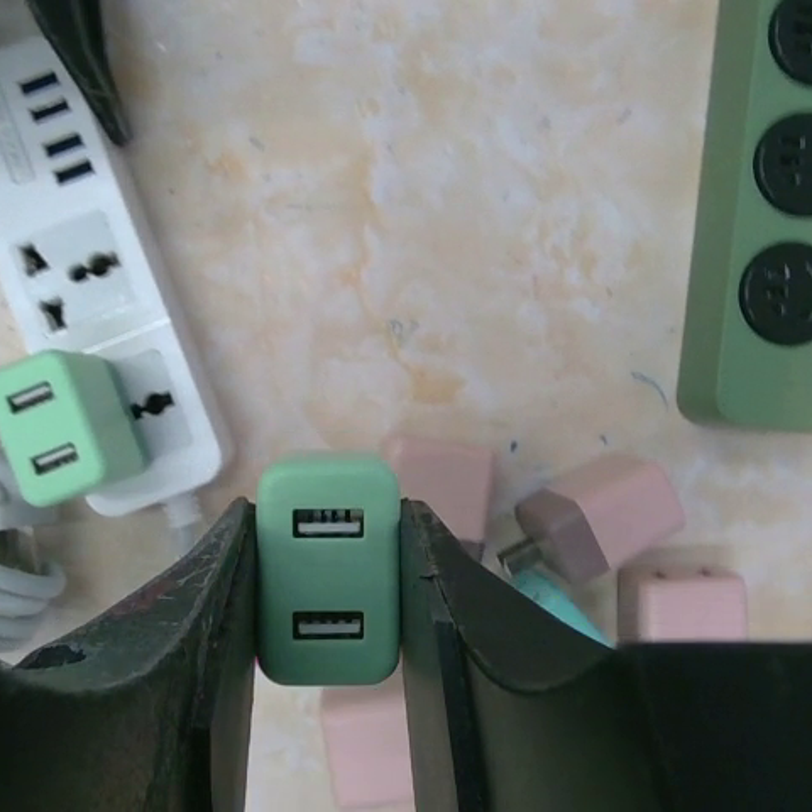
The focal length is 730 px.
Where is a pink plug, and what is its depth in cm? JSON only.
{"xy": [677, 604], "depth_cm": 26.1}
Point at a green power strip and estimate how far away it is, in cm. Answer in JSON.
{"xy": [797, 46], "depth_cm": 25.0}
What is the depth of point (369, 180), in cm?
27.5
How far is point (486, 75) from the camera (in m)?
0.275
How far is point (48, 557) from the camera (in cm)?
27.4
